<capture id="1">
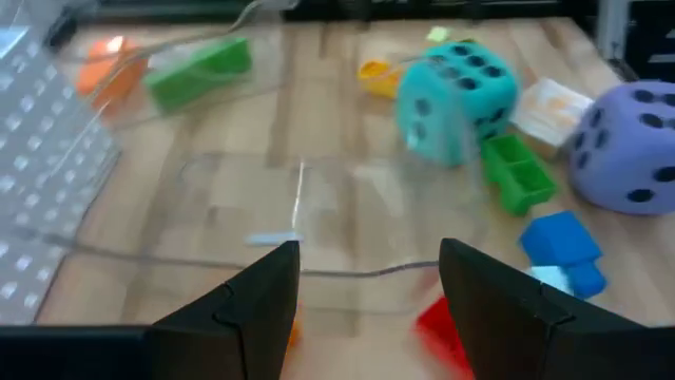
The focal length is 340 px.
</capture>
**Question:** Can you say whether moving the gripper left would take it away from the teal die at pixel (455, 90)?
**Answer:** Yes.

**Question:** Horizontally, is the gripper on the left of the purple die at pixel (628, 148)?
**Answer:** Yes.

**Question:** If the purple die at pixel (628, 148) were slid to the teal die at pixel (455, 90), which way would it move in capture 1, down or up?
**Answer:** Up.

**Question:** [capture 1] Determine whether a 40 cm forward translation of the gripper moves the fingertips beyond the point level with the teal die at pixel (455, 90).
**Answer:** Yes.

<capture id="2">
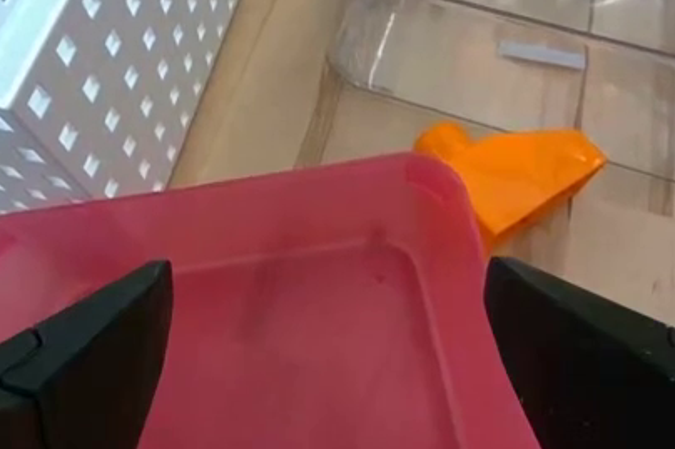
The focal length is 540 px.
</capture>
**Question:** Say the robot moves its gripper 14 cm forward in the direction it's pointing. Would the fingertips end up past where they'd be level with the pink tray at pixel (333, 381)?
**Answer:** Yes.

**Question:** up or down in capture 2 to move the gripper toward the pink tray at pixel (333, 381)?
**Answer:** Down.

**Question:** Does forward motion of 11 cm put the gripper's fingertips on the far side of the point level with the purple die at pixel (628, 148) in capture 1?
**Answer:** No.

